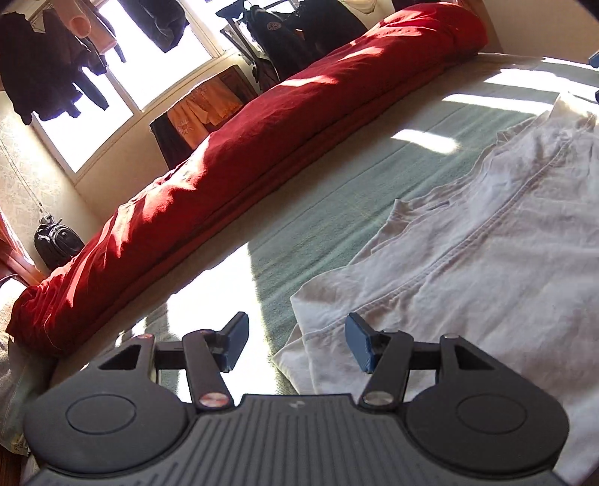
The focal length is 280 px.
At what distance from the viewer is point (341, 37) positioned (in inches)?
59.36

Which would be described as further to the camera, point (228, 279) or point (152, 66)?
point (152, 66)

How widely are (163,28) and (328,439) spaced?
1.900 m

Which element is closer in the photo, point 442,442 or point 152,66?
point 442,442

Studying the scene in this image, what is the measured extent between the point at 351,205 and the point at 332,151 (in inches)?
8.38

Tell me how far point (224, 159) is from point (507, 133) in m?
0.509

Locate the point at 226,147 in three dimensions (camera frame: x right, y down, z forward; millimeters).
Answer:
(-147, -219, 554)

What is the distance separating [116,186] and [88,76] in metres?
0.952

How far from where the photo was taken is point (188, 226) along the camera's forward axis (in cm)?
57.6

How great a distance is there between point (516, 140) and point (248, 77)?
1.835m

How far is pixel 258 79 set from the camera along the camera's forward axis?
1506 mm

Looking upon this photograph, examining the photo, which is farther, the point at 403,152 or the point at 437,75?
the point at 437,75

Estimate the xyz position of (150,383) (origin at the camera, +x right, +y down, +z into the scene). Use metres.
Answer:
(-0.039, 0.035, 0.061)

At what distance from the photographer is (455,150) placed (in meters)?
0.286

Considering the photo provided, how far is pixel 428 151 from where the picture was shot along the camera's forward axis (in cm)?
32.2

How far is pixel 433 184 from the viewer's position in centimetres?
27.2

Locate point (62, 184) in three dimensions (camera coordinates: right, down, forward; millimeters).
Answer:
(-1799, -516, 1553)

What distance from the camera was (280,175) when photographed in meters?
0.541

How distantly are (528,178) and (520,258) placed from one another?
0.324 feet

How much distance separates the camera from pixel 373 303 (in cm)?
20.8

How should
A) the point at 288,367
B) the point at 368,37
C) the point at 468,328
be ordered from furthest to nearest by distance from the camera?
the point at 368,37, the point at 288,367, the point at 468,328

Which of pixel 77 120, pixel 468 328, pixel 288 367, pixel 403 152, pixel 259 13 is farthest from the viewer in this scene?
pixel 77 120

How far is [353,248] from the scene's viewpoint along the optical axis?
0.273 m
